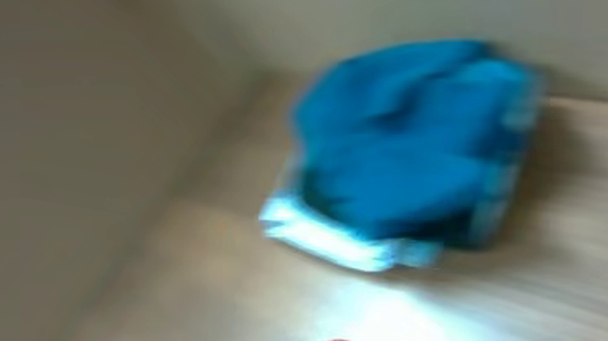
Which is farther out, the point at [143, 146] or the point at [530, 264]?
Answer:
The point at [143, 146].
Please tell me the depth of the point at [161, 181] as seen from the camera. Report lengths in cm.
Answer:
About 91.5 cm.
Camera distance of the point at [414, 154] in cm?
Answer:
About 52.3 cm.
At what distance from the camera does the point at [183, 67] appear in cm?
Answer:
About 91.7 cm.
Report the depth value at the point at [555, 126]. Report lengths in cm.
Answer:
About 58.8 cm.
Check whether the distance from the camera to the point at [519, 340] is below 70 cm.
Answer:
Yes.
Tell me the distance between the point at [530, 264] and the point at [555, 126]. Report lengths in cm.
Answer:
About 17.4 cm.
